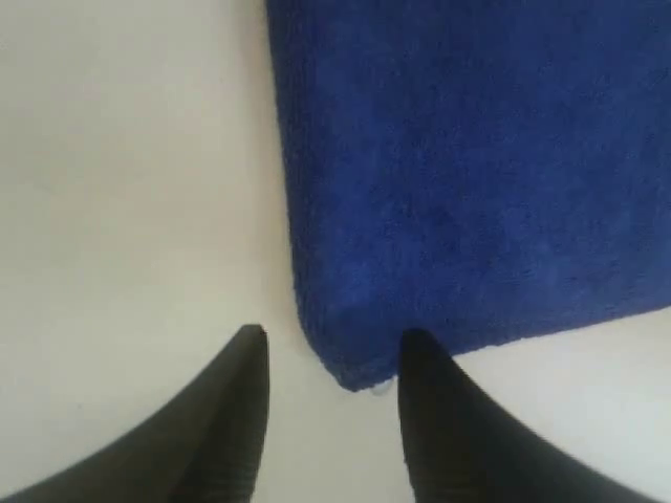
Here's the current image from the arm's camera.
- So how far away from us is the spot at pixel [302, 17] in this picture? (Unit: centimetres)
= 13.8
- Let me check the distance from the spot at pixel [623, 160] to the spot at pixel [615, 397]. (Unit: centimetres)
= 8.9
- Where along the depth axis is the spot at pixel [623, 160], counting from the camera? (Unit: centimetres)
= 17.1
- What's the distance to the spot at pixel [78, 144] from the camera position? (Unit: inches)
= 5.1
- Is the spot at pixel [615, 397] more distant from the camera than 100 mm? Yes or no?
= yes
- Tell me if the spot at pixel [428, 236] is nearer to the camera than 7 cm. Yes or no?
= no
